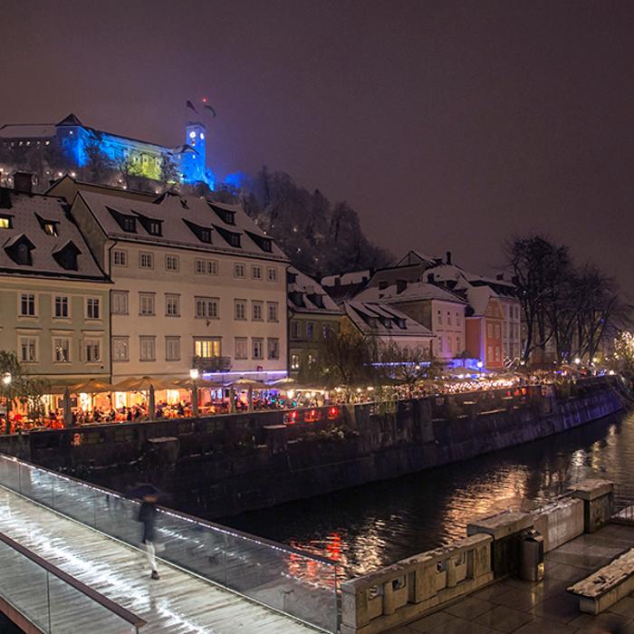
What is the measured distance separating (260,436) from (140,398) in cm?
1057

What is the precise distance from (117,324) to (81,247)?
533cm

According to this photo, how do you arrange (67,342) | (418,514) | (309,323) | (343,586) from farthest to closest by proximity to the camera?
(309,323) > (67,342) > (418,514) > (343,586)

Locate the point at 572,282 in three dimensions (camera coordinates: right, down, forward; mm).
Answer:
(27558, -3756, 75125)

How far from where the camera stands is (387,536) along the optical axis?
29.0 m

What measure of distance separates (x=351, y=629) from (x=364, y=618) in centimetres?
24

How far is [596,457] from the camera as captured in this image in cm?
4766

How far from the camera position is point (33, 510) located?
18.2 m

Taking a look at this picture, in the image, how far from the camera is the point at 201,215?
5231 cm

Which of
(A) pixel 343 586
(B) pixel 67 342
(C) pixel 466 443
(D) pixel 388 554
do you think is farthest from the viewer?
(C) pixel 466 443

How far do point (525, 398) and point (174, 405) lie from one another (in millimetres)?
32617

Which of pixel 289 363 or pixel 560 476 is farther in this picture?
pixel 289 363

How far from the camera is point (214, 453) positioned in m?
32.4

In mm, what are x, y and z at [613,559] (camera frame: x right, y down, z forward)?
(5930, 4844, 13945)

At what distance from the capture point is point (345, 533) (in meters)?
29.6

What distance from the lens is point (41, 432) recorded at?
27469 mm

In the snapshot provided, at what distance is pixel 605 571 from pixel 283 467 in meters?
24.0

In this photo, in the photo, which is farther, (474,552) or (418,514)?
(418,514)

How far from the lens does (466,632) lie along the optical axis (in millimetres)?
10383

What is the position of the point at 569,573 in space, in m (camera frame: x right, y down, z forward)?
(4.71, 4.80, 13.03)

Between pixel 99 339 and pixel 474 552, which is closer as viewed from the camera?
pixel 474 552

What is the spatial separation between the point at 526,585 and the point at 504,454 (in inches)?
1555

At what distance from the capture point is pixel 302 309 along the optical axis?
58.6m
